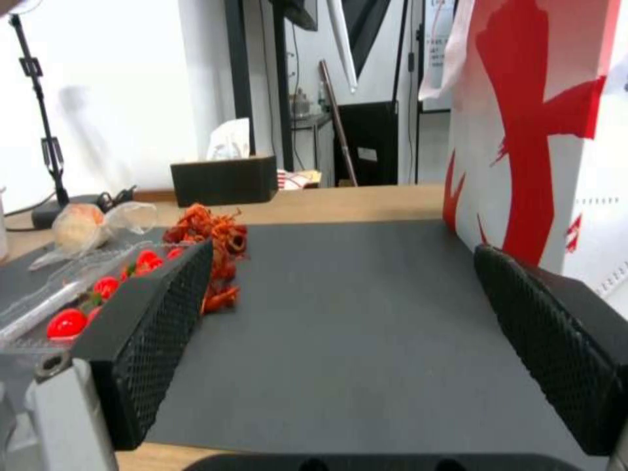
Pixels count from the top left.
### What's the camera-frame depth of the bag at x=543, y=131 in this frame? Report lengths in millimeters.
260 mm

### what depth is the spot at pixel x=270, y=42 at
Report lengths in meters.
1.275 m

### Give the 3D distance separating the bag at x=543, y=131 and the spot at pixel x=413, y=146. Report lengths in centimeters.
241.1 cm

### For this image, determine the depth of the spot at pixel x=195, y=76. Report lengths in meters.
0.843 m

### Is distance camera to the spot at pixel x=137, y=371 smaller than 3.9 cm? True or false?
False

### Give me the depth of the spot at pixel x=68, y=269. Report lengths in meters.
0.491 m

